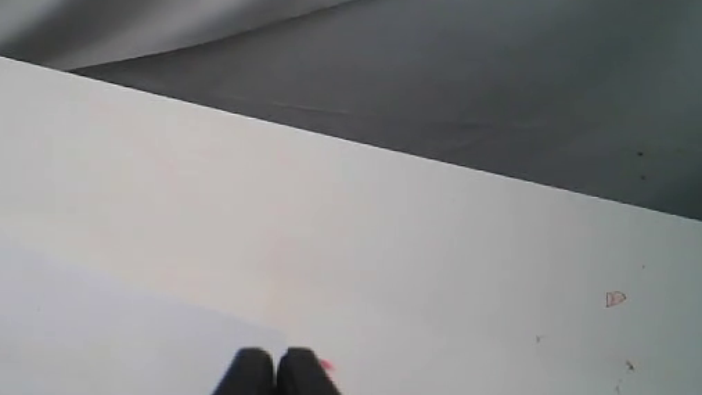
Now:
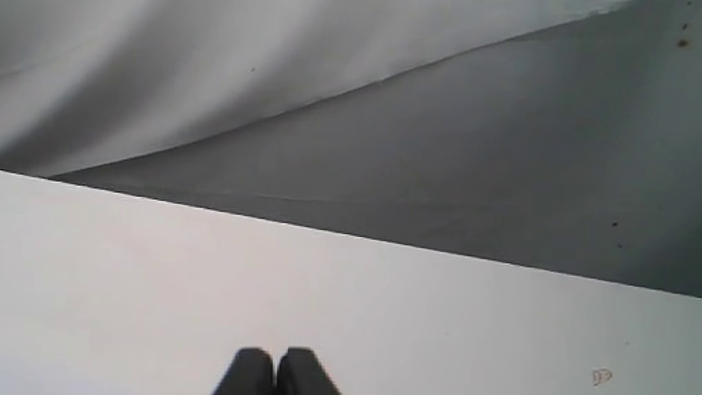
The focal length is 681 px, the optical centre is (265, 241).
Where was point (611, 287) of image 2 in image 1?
[633, 211]
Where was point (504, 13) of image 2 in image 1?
out of view
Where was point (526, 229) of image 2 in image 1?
[550, 149]
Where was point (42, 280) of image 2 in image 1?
[54, 174]
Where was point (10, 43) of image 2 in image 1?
out of view
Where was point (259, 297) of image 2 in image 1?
[273, 203]
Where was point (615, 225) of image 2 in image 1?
[642, 149]
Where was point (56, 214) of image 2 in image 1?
[68, 107]
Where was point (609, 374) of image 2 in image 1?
[623, 297]
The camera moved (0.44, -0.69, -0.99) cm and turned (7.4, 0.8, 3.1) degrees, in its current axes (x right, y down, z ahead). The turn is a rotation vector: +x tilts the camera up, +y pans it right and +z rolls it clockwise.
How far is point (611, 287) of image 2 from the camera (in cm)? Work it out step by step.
Same point in image 1: (633, 211)
Lens distortion: small
Corrected for the turn = (633, 211) rotated by (-7.4, -0.8, -3.1) degrees = (621, 279)
Shift in x = 621 − 611 = 10 px
Pixels from centre = 621 − 265 = 356 px
Depth = (focal length × move right − pixels from centre × move ahead) / shift = (681 × 0.44 − 356 × (-0.99)) / 10 = (299.64 − (-352.44)) / 10 = 652.08 / 10 = 65.2 cm
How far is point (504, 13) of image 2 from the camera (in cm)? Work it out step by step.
Same point in image 1: out of view, so can't triangulate
Depth ≈ 81.5 cm
